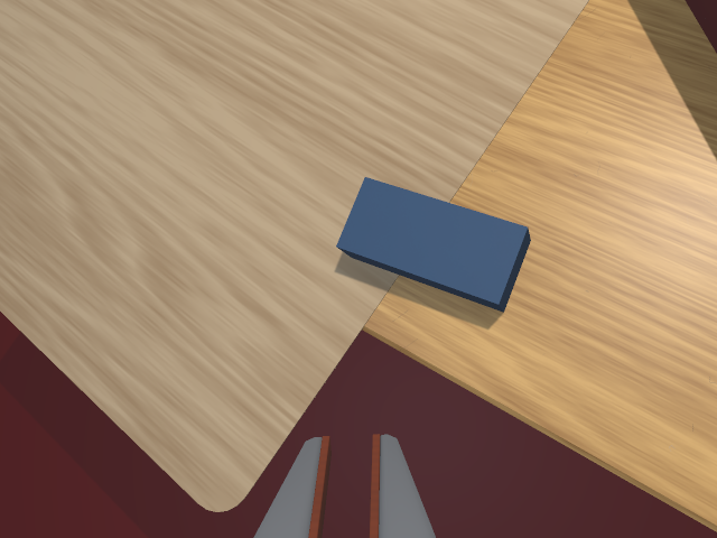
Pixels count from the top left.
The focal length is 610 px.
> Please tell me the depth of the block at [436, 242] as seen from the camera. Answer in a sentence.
From the lens, the block at [436, 242] is about 230 mm away.
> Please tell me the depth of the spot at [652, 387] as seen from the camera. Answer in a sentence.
From the lens, the spot at [652, 387] is about 212 mm away.
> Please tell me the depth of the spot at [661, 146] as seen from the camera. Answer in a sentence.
From the lens, the spot at [661, 146] is about 229 mm away.
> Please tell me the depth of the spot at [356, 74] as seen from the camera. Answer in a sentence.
From the lens, the spot at [356, 74] is about 279 mm away.
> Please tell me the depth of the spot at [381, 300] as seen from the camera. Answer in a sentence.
From the lens, the spot at [381, 300] is about 252 mm away.
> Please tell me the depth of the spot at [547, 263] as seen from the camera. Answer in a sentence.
From the lens, the spot at [547, 263] is about 233 mm away.
